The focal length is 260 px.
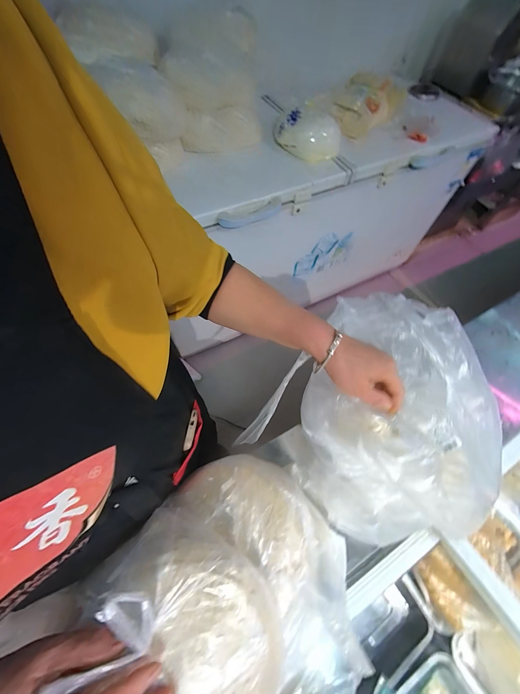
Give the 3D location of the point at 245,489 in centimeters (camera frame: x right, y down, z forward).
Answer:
(-2.1, 20.0, 36.1)

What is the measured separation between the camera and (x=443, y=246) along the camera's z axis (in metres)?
1.517

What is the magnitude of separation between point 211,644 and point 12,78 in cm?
40.5

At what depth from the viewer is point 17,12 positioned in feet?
0.387

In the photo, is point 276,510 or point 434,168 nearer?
point 276,510

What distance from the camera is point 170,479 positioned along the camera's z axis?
1.144ft

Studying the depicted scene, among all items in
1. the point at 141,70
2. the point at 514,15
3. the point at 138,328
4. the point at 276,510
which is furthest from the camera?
the point at 514,15

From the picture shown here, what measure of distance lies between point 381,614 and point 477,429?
50.8 cm

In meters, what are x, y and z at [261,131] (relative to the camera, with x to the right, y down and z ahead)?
(0.006, -0.638, 0.764)

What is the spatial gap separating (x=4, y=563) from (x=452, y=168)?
153.4cm

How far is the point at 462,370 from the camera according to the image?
0.359 meters

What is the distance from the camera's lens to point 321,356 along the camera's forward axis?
0.323 m

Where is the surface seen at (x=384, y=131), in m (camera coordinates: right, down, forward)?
(0.410, -0.709, 0.848)

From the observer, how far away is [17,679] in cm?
19.8

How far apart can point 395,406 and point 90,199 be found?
371mm

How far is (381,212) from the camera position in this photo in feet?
3.230

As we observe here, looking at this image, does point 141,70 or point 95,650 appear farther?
point 141,70

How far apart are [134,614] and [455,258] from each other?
6.493 ft

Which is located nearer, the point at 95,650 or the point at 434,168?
the point at 95,650

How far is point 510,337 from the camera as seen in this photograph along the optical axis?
63.1cm

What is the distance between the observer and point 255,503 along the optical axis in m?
0.355

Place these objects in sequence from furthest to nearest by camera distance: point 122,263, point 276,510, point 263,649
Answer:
point 276,510, point 263,649, point 122,263

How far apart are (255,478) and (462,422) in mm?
307
